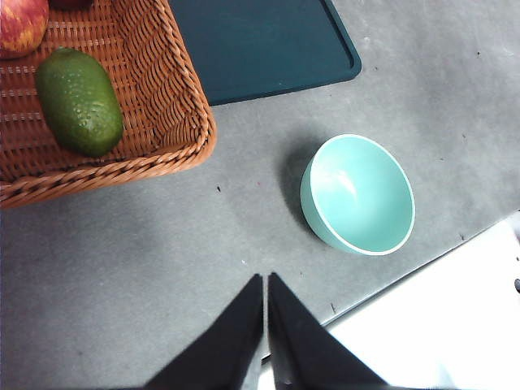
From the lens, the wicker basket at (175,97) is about 31 cm away.
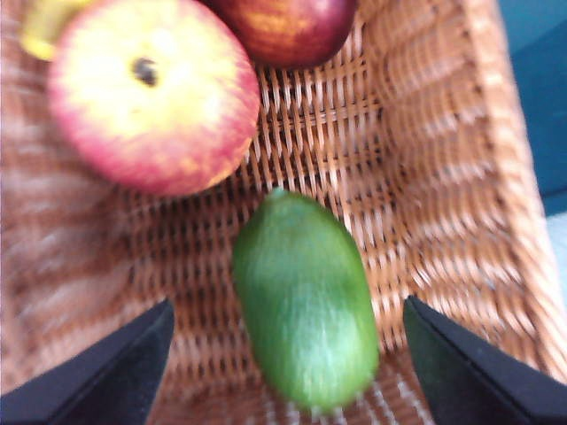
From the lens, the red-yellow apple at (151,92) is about 12 cm away.
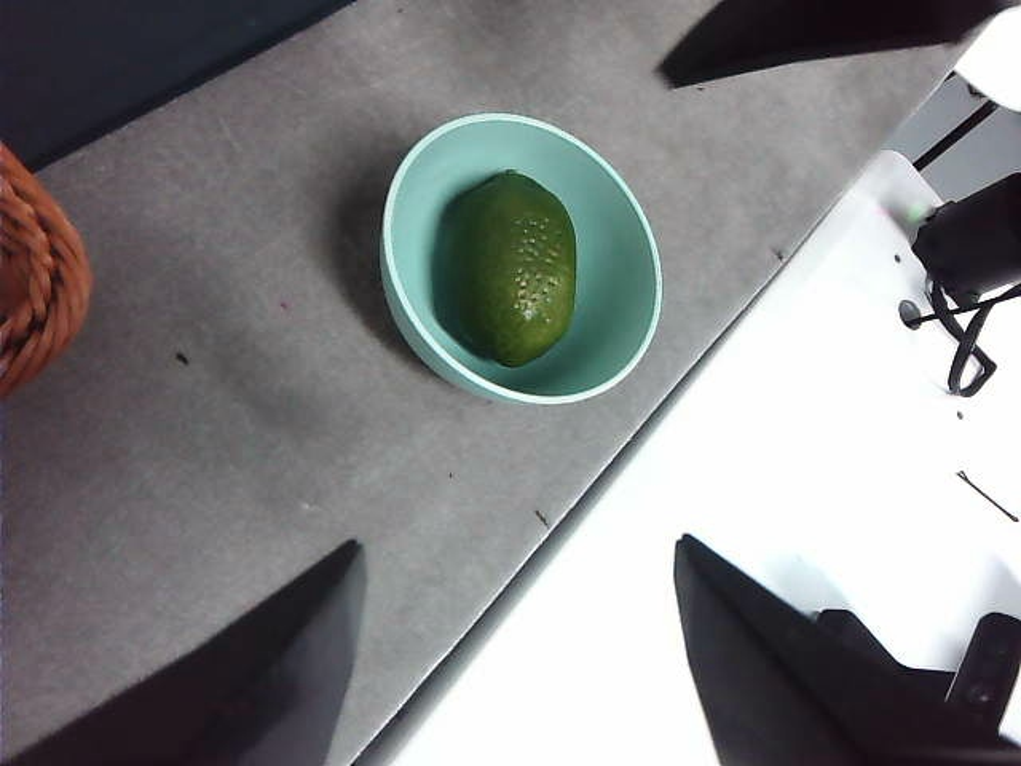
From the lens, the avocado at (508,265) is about 28 cm away.
